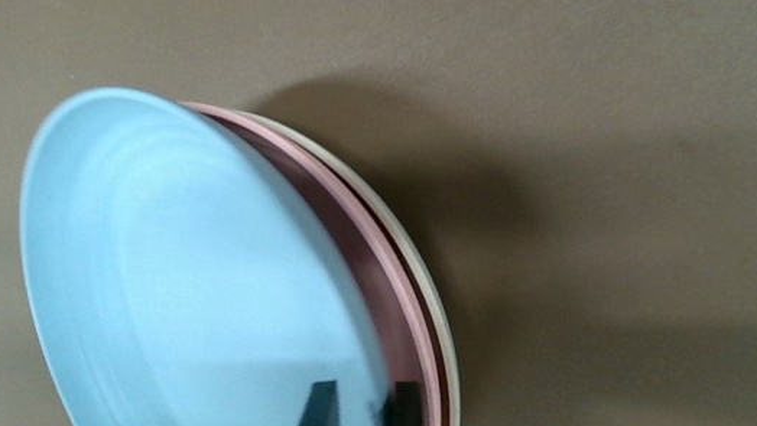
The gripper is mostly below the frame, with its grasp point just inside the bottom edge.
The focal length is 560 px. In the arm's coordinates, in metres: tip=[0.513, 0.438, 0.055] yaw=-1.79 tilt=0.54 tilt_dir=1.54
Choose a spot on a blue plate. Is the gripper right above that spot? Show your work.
Blue plate: at (192, 295)
Spot straight below the gripper: (369, 409)
Error right in the picture ~ -0.092 m
Error up in the picture ~ 0.015 m
Picture right, in the arm's axes = (cos(yaw), sin(yaw)) = (cos(-1.79), sin(-1.79)) = (-0.217, -0.976)
Picture up, in the arm's axes = (-sin(yaw), cos(yaw)) = (0.976, -0.217)
Move = error right * picture right + error up * picture up = -0.092 * (-0.217, -0.976) + 0.015 * (0.976, -0.217) = (0.035, 0.087) m
New position = tip + move = (0.513, 0.438) + (0.035, 0.087) = (0.548, 0.525) m
Distance to move = sqrt(0.035**2 + 0.087**2) = 0.094 m
Lined up (within 0.02 m)? 0.094 >= 0.02, so no
